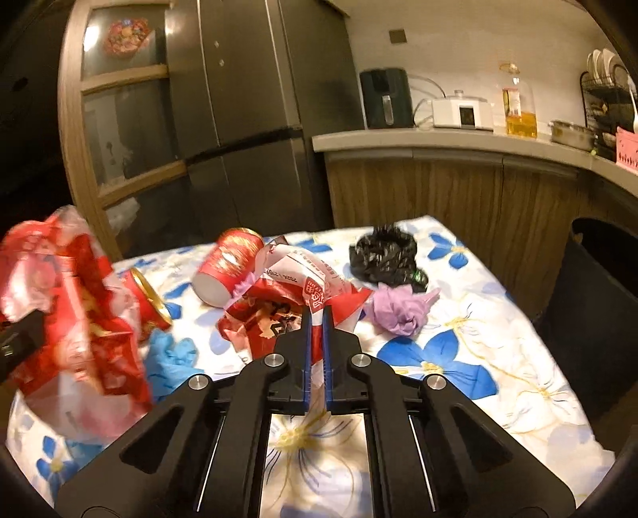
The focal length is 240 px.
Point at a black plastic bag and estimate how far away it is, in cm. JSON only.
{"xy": [384, 256], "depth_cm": 26.3}
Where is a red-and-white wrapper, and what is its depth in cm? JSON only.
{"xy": [293, 279], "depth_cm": 13.0}
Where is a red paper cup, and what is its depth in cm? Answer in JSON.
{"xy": [229, 263], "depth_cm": 25.1}
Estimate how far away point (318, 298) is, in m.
0.12
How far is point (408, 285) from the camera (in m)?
0.25
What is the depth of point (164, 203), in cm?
112.0
